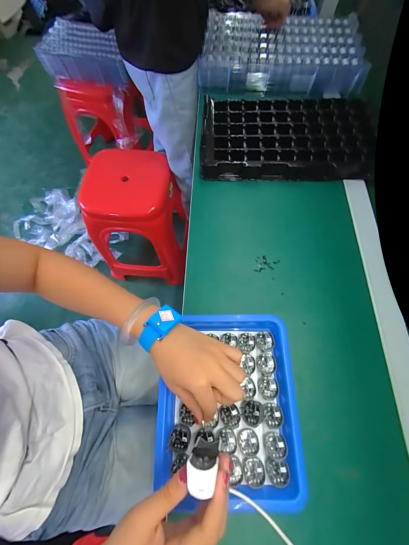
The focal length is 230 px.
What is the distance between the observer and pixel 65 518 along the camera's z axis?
0.33m

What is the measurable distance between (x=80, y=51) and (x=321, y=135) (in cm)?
99.3

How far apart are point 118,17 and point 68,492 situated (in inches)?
34.97

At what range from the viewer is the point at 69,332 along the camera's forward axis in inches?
17.08

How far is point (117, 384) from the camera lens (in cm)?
43.1

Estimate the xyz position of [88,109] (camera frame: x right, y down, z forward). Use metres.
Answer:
(-0.490, -0.688, 0.986)

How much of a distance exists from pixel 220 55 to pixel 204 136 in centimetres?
19.8

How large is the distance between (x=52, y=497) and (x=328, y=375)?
0.41 meters

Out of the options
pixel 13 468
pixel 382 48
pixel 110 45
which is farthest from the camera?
pixel 110 45

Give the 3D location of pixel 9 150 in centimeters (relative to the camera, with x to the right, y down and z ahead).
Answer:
(-111.2, -69.5, 133.0)

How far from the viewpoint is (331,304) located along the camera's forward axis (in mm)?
360

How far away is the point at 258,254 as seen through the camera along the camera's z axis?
39.8 centimetres

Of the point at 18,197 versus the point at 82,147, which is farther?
the point at 18,197

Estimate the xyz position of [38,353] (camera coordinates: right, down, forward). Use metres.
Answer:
(-0.253, 0.124, 0.352)

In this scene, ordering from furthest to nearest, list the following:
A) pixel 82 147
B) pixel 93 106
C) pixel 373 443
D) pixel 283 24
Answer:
pixel 82 147 → pixel 93 106 → pixel 283 24 → pixel 373 443

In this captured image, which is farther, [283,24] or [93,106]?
[93,106]

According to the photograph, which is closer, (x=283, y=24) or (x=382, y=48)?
(x=382, y=48)

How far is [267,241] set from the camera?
0.41m

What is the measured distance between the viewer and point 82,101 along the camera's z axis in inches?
38.14

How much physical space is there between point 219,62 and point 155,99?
0.18 meters

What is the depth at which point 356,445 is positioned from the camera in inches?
11.44

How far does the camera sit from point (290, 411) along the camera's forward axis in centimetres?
30.7

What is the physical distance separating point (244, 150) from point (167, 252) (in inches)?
22.16
